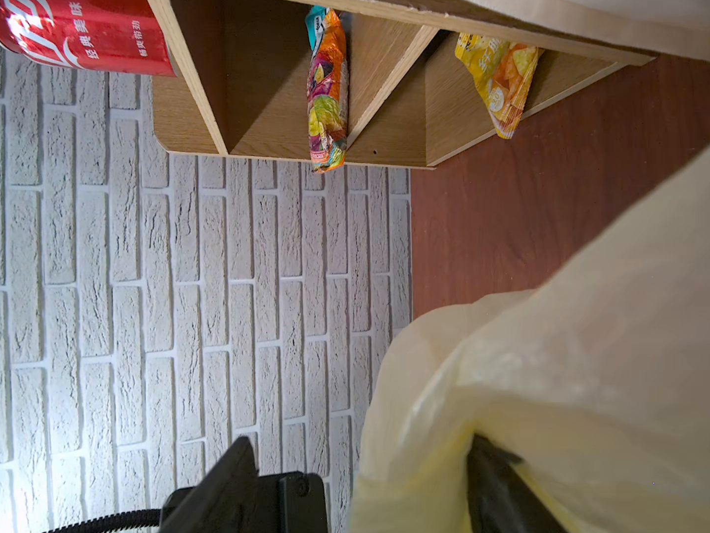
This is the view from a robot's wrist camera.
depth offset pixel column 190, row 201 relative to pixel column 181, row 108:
17 centimeters
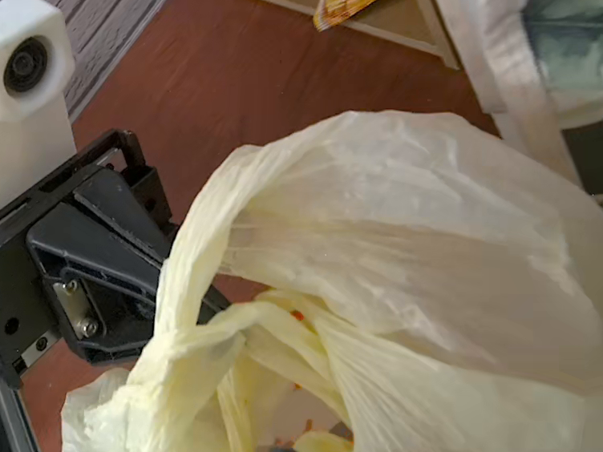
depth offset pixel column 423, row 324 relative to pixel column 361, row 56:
-34 centimeters
